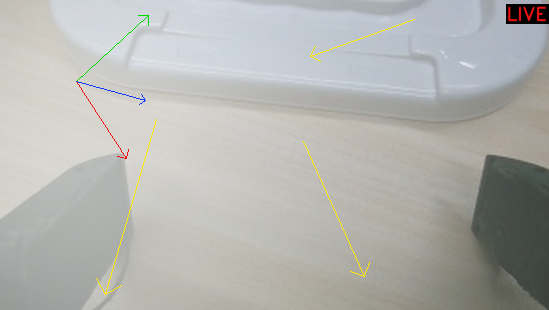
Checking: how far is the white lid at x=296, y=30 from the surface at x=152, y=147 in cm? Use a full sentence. The white lid at x=296, y=30 and the surface at x=152, y=147 are 6.0 centimetres apart.
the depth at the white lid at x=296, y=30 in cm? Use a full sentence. The white lid at x=296, y=30 lies at roughly 12.1 centimetres from the camera.
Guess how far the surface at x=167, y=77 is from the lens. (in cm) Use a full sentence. The picture puts the surface at x=167, y=77 at a depth of 11.4 centimetres.
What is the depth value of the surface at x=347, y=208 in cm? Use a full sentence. Judging by eye, the surface at x=347, y=208 is 10.3 centimetres from the camera.
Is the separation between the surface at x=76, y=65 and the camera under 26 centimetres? yes
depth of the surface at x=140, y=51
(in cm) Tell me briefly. The camera depth at the surface at x=140, y=51 is 11.3 centimetres.
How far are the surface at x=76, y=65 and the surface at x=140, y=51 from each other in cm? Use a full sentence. The 3D distance between the surface at x=76, y=65 and the surface at x=140, y=51 comes to 2.9 centimetres.
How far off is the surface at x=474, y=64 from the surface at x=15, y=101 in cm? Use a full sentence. Going straight from the surface at x=15, y=101 to the surface at x=474, y=64 covers 14.7 centimetres.
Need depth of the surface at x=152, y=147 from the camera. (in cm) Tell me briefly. The surface at x=152, y=147 sits 11.1 centimetres from the camera.
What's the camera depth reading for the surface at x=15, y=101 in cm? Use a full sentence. Seen from the camera, the surface at x=15, y=101 lies at a depth of 11.7 centimetres.
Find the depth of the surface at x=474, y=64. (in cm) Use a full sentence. The camera sees the surface at x=474, y=64 at a depth of 10.9 centimetres.
